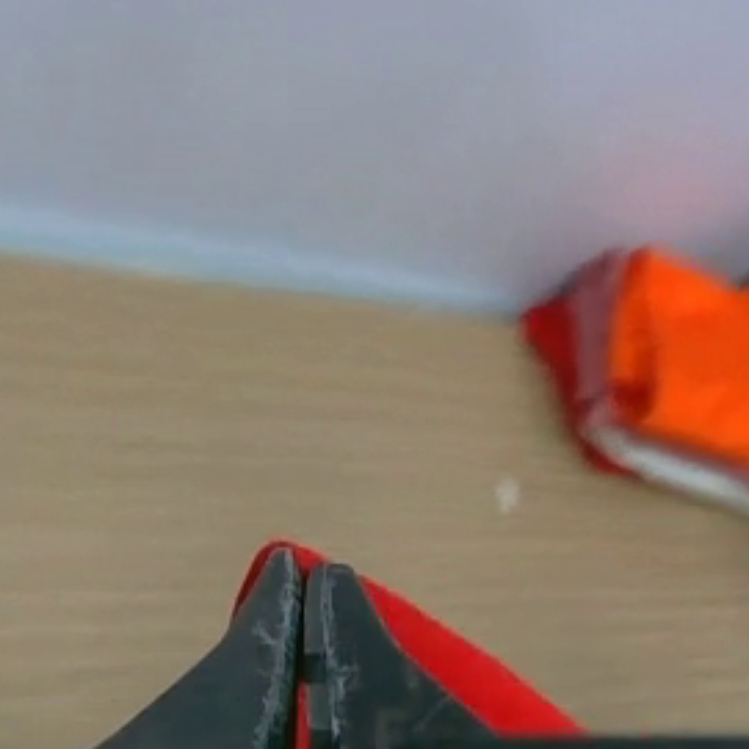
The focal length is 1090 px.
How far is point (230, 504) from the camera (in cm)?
76.8
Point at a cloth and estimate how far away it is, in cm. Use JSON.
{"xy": [703, 385], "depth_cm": 90.3}
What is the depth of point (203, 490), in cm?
76.5
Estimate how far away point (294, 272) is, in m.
0.922
